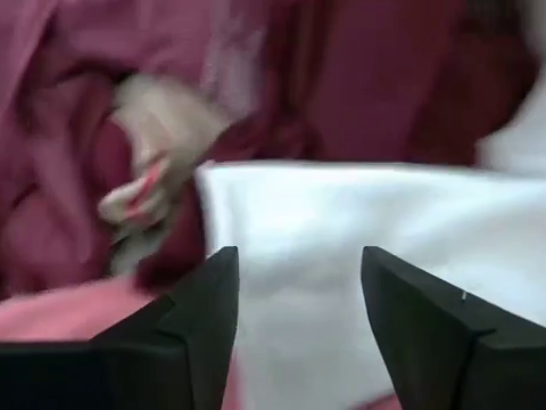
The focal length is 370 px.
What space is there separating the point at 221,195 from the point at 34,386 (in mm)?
98

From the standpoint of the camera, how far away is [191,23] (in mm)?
129

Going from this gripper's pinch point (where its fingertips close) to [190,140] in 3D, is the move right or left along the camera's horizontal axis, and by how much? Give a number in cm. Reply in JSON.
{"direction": "left", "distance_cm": 3.9}

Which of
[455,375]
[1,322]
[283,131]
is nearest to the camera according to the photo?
[455,375]

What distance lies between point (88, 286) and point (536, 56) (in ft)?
0.60

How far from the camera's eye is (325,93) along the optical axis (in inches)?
5.34

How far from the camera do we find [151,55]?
0.417 feet

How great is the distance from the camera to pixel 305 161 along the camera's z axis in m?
0.14

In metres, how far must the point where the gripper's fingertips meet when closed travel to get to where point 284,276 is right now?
0.02

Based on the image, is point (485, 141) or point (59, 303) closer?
point (59, 303)

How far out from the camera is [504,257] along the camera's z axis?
12.9 centimetres

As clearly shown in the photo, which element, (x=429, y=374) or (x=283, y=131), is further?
(x=283, y=131)

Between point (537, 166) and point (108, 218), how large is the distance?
15.8 centimetres

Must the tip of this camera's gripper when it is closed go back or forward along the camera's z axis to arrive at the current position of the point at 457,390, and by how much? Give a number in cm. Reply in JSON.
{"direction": "back", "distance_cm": 4.5}

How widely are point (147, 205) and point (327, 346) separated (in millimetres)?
78

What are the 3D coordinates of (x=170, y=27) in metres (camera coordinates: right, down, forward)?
(-0.036, -0.061, 0.128)

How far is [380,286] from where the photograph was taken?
0.303ft

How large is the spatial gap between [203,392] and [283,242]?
6.2 cm

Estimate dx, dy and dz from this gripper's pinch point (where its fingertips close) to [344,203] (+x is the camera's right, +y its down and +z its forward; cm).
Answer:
(1.7, -1.9, 2.2)

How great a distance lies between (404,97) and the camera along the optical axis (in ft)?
0.42

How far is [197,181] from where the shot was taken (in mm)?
134

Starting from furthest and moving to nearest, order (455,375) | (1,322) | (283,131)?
1. (283,131)
2. (1,322)
3. (455,375)

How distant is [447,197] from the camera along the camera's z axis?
13.2 centimetres

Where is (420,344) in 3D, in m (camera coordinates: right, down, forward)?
(0.030, 0.028, 0.076)

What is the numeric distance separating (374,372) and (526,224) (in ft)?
0.24

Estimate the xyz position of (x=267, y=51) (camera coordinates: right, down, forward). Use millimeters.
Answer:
(-2, -59, 143)

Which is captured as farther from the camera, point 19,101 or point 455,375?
point 19,101
